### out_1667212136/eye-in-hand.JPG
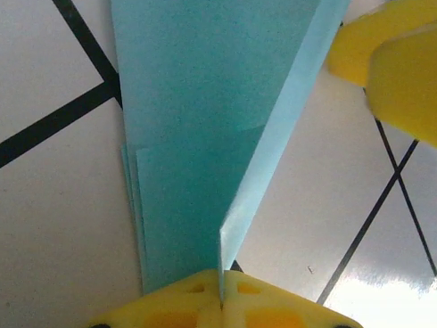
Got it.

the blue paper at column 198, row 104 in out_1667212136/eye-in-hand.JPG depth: 9.3 cm.
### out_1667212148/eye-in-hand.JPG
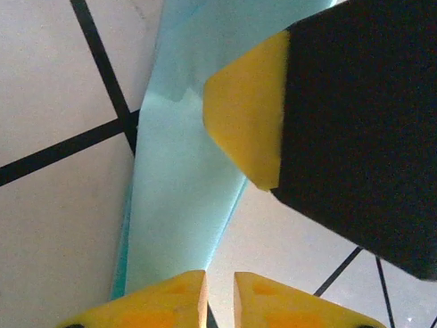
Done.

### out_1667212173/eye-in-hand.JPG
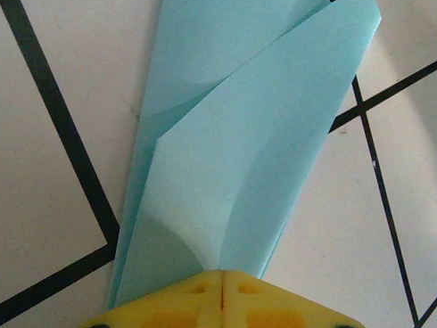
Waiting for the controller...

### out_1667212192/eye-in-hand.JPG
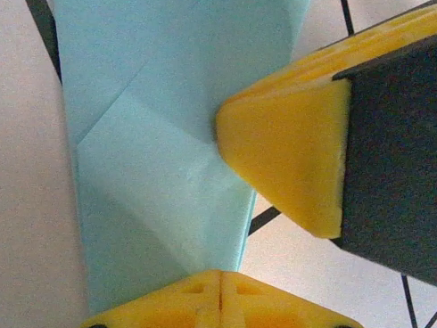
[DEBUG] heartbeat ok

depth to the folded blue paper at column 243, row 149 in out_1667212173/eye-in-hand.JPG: 9.9 cm.
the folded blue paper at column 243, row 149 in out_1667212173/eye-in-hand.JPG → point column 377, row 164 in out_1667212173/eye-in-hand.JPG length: 6.7 cm.
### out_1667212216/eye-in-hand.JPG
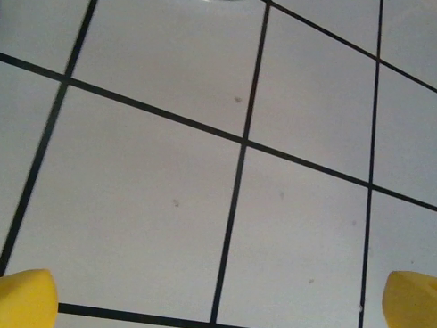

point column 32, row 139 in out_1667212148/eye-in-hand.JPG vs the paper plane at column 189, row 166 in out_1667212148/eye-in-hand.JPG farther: The paper plane at column 189, row 166 in out_1667212148/eye-in-hand.JPG.
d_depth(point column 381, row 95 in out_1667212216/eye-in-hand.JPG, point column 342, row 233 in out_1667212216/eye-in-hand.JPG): 3.9 cm.
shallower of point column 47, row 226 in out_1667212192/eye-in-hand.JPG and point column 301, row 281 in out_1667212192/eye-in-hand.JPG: Point column 47, row 226 in out_1667212192/eye-in-hand.JPG.
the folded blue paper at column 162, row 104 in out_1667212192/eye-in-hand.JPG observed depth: 8.8 cm.
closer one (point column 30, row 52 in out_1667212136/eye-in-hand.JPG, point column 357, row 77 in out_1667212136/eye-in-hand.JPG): Point column 30, row 52 in out_1667212136/eye-in-hand.JPG.
